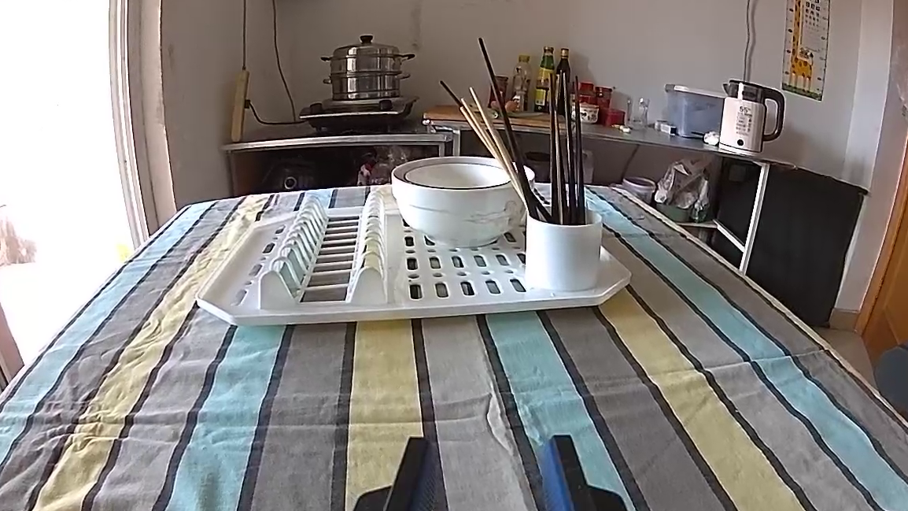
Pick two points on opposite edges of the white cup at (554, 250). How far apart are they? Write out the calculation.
Actual span: about 6.5 cm
Opposite edges: (525, 250), (600, 250)
Span in the image = 600 - 525 = 75 px
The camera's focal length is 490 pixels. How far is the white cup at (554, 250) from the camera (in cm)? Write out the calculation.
Distance = focal length * actual span / span in the image = 490 * 6.5 / 75 = 42.5 cm
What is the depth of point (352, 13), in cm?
149.7
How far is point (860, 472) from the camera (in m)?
0.240
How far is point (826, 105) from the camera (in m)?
1.563
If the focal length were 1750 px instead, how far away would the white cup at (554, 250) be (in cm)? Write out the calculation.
Distance = focal length * actual span / span in the image = 1750 * 6.5 / 75 = 151.7 cm
